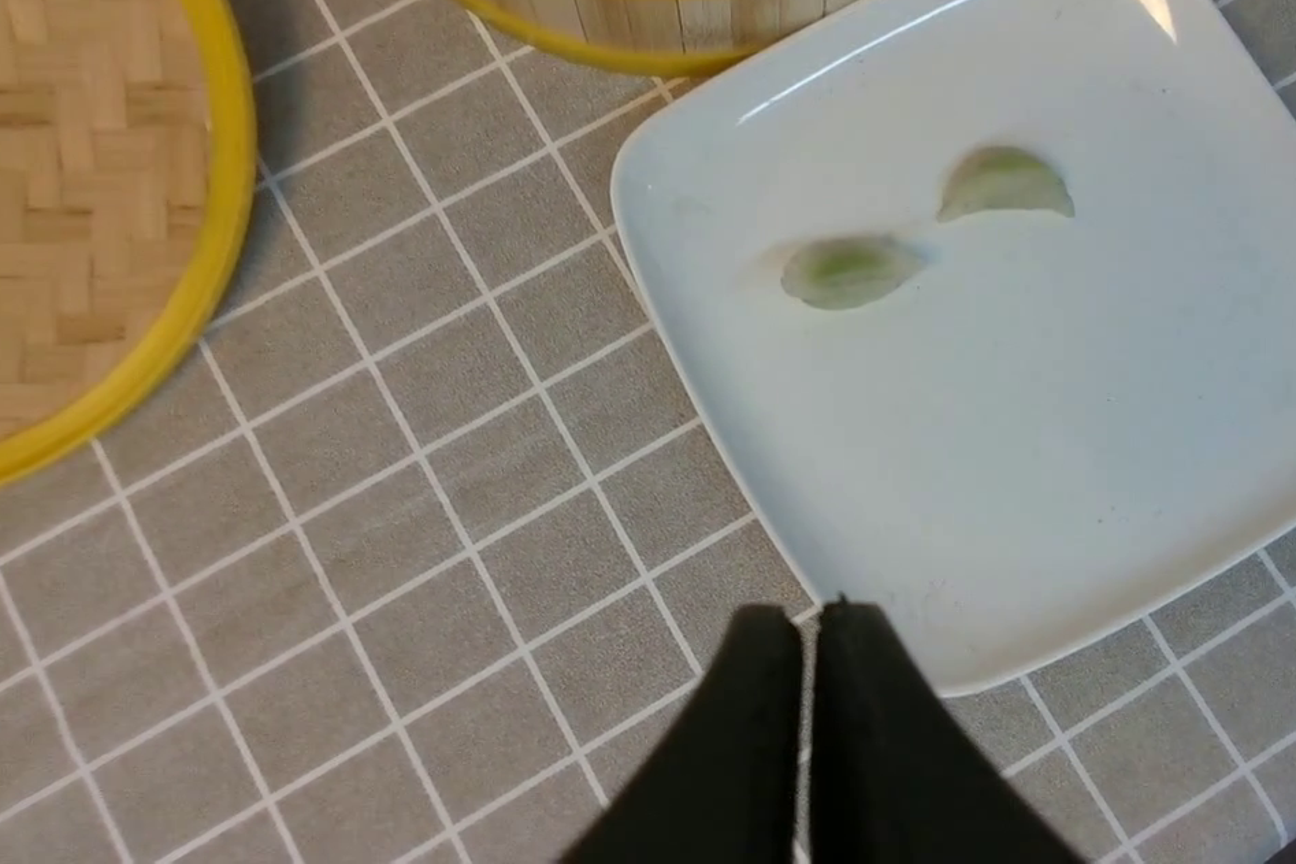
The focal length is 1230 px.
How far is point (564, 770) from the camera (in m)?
0.41
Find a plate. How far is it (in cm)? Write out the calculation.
Location: (1025, 441)
Endpoints: (851, 7), (1189, 586)
Span in the image = √((1189 − 851)² + (586 − 7)²) = 670 px
Real span ≈ 23.8 cm
Distance from the camera = focal length × real span / span in the image = 1230 × 23.8 / 670 = 43.7 cm
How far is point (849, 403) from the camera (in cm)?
43.7
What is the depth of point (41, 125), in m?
0.44
